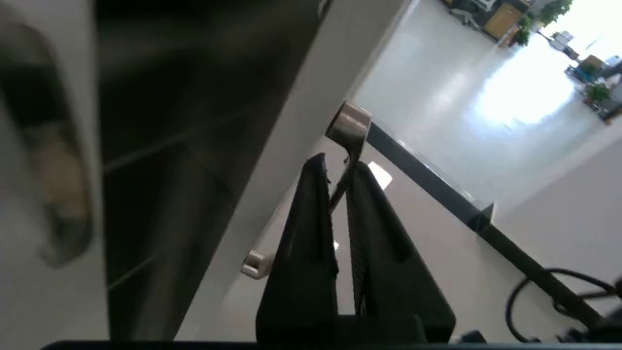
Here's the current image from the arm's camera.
### Distance to the point at (497,16) exceeds distance to the point at (505,227) by how much?
[1] 8.2 ft
[2] 3.9 ft
1

### What's the depth to the point at (516,205)?
[1] 4.0 ft
[2] 1.9 ft
[3] 18.1 ft
[4] 8.5 ft
1

### From where this photo was taken, how far away is the point at (510,15)?
[1] 6.1 ft
[2] 12.2 ft
2

### Is the point at (511,26) more distant from the camera than 8 ft?
[1] Yes
[2] No
1

### How far is the point at (530,202) from me, looking through this camera?
[1] 3.9 ft
[2] 6.1 ft
1

